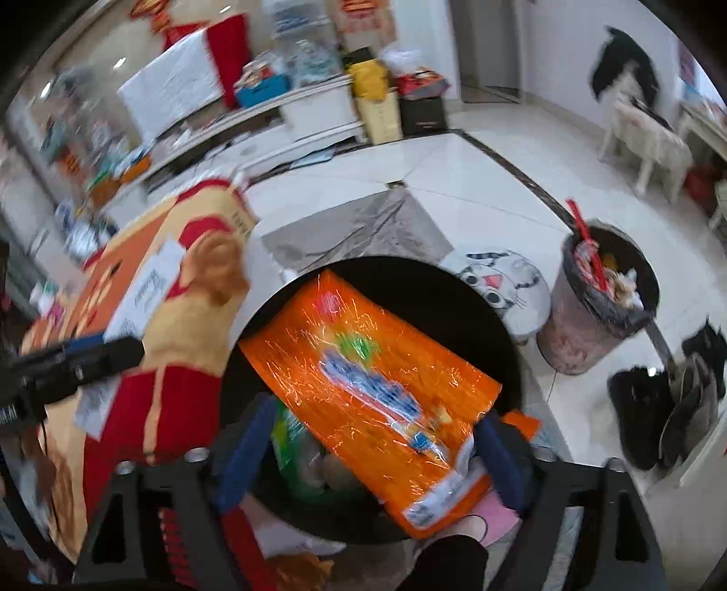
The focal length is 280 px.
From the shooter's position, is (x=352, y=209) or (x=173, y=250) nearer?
(x=173, y=250)

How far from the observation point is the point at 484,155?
3.986 ft

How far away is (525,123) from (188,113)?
2472 millimetres

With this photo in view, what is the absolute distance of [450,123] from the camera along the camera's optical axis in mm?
1567

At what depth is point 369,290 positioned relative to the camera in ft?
0.76

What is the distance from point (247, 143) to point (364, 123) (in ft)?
2.36

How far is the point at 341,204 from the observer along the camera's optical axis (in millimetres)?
1128

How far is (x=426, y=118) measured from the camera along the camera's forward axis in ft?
4.54

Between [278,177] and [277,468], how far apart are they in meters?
1.67

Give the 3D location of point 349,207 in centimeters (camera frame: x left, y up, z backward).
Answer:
(6.9, 48.1, -109.8)

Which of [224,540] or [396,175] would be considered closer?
[224,540]

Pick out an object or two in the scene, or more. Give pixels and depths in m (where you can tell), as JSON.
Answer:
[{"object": "orange snack bag", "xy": [376, 390]}, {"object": "orange-and-red cloth", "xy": [181, 318], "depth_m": 0.213}, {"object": "green wrapper", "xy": [291, 436], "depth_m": 0.197}, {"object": "cat-face stool", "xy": [500, 282], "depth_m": 0.551}, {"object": "round black bin", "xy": [454, 282], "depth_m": 0.193}]

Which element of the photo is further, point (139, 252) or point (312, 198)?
point (312, 198)

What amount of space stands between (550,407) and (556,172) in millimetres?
1244

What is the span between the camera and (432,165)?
1.21 meters

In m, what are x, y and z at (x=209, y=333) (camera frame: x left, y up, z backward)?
(0.138, -0.009, -0.221)

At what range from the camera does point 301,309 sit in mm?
191

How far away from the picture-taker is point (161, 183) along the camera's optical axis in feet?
4.47
